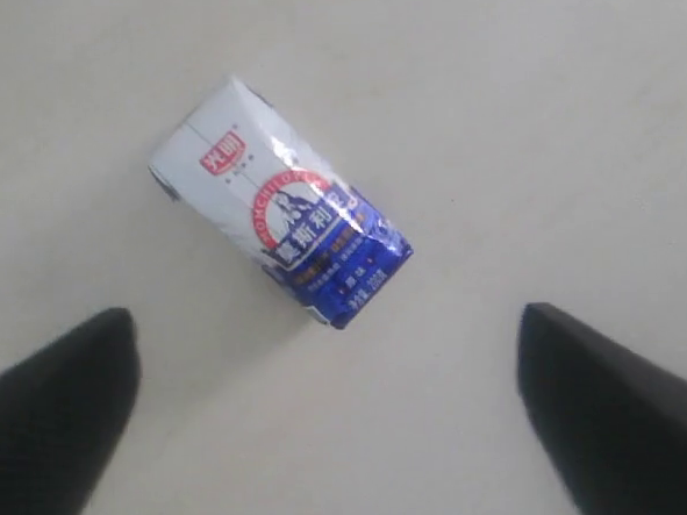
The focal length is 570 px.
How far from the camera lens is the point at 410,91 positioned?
26.8 centimetres

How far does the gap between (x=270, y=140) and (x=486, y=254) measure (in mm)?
125

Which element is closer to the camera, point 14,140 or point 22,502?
point 22,502

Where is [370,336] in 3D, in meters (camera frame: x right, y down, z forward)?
(0.013, 0.037, 0.271)

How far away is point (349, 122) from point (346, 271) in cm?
8.3

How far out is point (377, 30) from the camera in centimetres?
26.5

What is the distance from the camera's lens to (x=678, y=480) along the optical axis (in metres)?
0.083

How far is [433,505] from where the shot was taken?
0.915 feet

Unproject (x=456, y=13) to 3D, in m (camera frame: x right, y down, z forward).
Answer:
(0.053, -0.116, 0.271)

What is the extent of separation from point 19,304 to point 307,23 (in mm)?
178

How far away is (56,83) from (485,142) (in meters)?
0.196

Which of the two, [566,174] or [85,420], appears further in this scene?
[566,174]

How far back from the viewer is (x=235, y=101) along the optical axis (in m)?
0.207

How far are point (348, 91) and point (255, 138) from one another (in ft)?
0.244

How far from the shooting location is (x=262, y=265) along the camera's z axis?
230 mm

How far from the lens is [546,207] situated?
0.923ft

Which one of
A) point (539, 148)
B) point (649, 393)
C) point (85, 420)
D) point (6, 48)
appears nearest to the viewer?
point (649, 393)

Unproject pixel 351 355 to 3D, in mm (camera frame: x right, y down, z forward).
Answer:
(4, 46, 270)

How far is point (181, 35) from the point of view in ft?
0.832

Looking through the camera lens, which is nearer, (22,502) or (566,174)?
(22,502)

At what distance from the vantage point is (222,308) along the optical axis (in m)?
0.259

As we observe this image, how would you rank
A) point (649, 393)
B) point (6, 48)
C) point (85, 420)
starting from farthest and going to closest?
point (6, 48), point (85, 420), point (649, 393)

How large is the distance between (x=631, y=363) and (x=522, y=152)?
0.198 m
